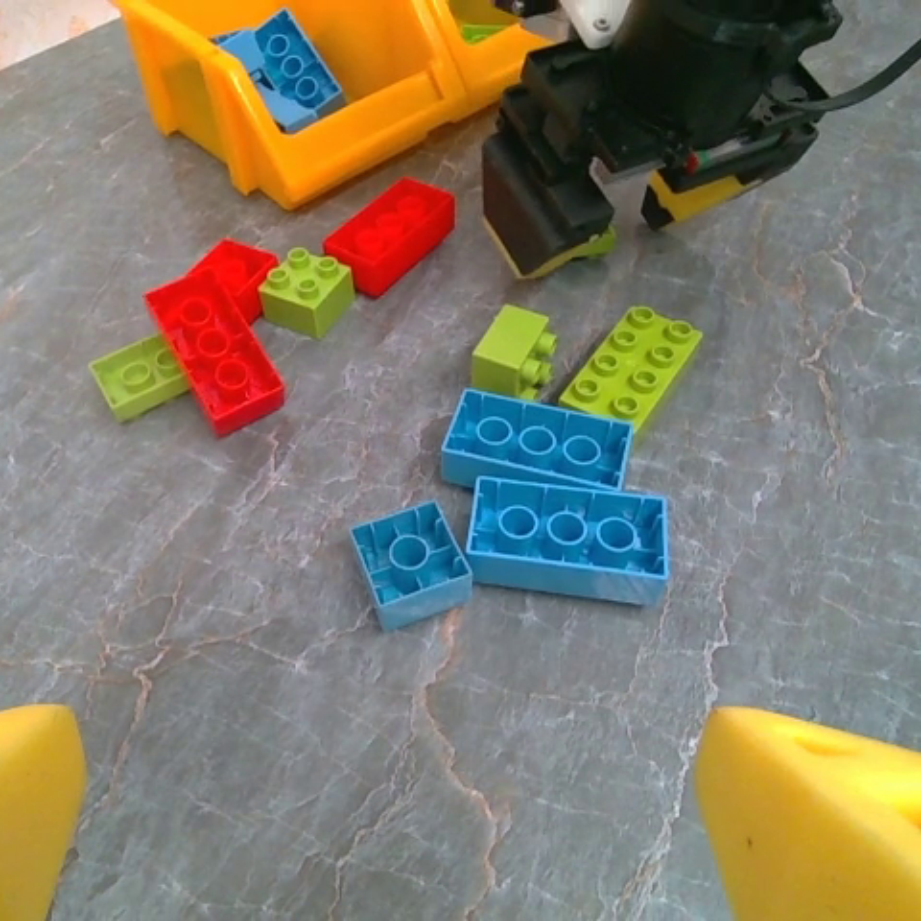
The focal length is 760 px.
- The blue brick located at (x=576, y=542) doesn't move. Which way, right or left, does the red studded plastic brick located at (x=407, y=221) need to travel in the image to reach it?
- right
- I need the blue brick located at (x=576, y=542) at the green lego located at (x=307, y=288). Do I move it left or right in the picture?
- left
- Along the camera's depth axis, is the blue brick located at (x=576, y=542) closer or farther than the red studded plastic brick located at (x=407, y=221)?
- closer
- width of the blue brick located at (x=576, y=542) less than 50 mm?
- yes
- vertically in the picture, does the blue brick located at (x=576, y=542) go down or up to reach the green lego located at (x=307, y=288)?
- up
- For the red studded plastic brick located at (x=407, y=221) to reach the blue brick located at (x=576, y=542), which vertical direction in the image does it need to move?
- down
- Fingers open to 80 mm. Is the green lego located at (x=307, y=288) too wide for them?
- no
